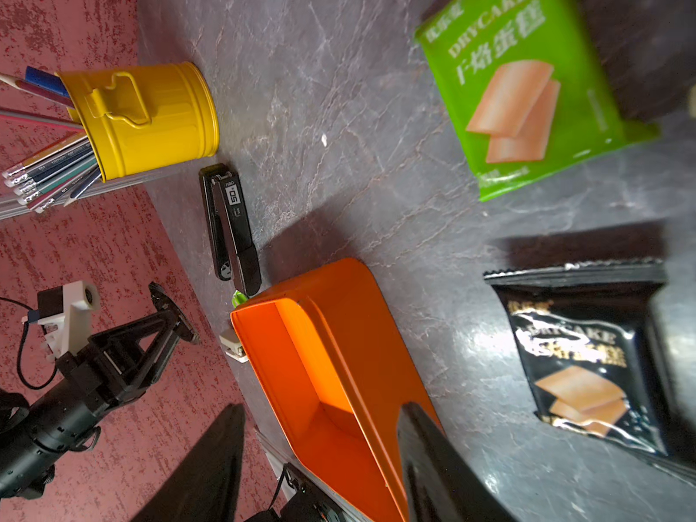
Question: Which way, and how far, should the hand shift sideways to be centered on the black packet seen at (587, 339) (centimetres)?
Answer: right 10.3 cm

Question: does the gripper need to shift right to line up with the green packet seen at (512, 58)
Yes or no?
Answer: yes

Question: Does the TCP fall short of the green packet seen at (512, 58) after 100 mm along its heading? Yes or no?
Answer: no

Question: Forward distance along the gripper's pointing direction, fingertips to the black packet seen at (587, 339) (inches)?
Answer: about 1.0 in

